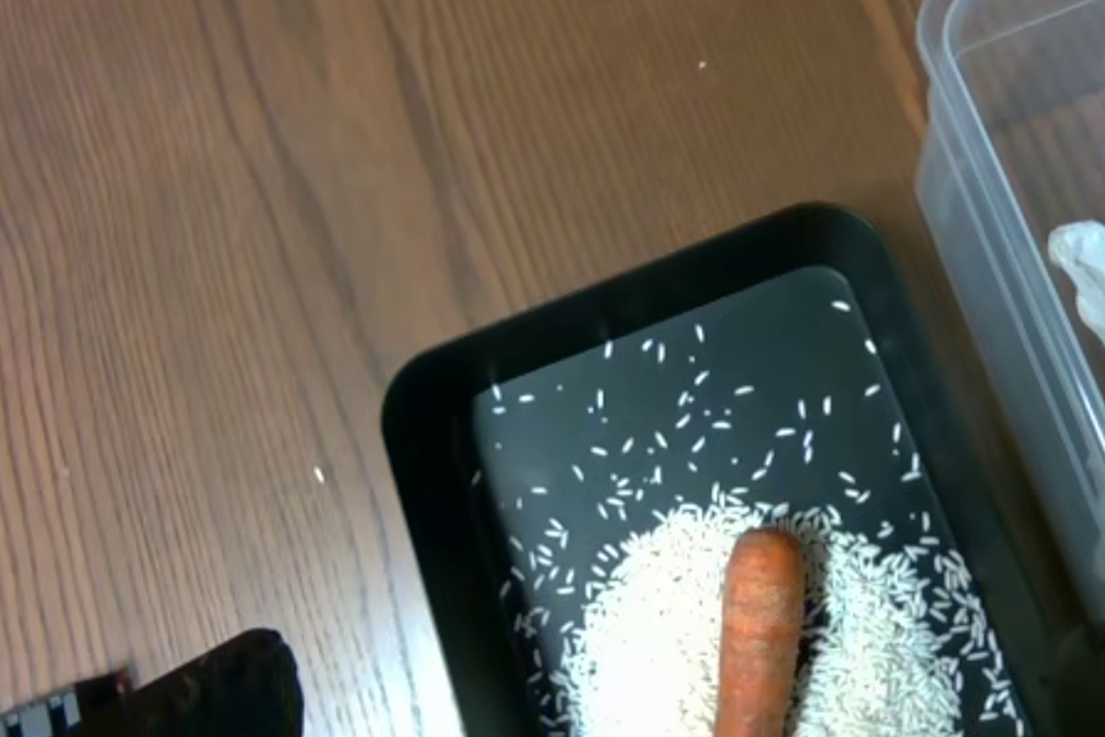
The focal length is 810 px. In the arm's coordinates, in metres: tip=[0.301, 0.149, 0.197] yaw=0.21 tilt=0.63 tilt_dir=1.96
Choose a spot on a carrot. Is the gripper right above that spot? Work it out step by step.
Carrot: at (765, 587)
Spot straight below the gripper: (730, 575)
Offset right in the image ≈ 0.012 m
Offset up in the image ≈ -0.003 m
Image right, in the arm's axes = (cos(yaw), sin(yaw)) = (cos(0.21), sin(0.21)) = (0.978, 0.208)
Image up, in the arm's axes = (-sin(yaw), cos(yaw)) = (-0.208, 0.978)
Move = offset right * image right + offset up * image up = 0.012 * (0.978, 0.208) + (-0.003) * (-0.208, 0.978) = (0.012, 0.000) m
New position = tip + move = (0.301, 0.149) + (0.012, 0.000) = (0.313, 0.149) m
Length of the move = sqrt(0.012^2 + 0.000^2) = 0.012 m
Lined up (within 0.02 m)? 0.012 < 0.02, so yes
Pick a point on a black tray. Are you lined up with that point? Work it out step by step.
Black tray: at (787, 288)
Spot straight below the gripper: (730, 575)
Offset right in the image ≈ 0.021 m
Offset up in the image ≈ 0.106 m
Image right, in the arm's axes = (cos(yaw), sin(yaw)) = (cos(0.21), sin(0.21)) = (0.978, 0.208)
Image up, in the arm's axes = (-sin(yaw), cos(yaw)) = (-0.208, 0.978)
Move = offset right * image right + offset up * image up = 0.021 * (0.978, 0.208) + 0.106 * (-0.208, 0.978) = (-0.002, 0.108) m
New position = tip + move = (0.301, 0.149) + (-0.002, 0.108) = (0.299, 0.257) m
Length of the move = sqrt((-0.002)^2 + 0.108^2) = 0.108 m
Lined up (within 0.02 m)? 0.108 >= 0.02, so no
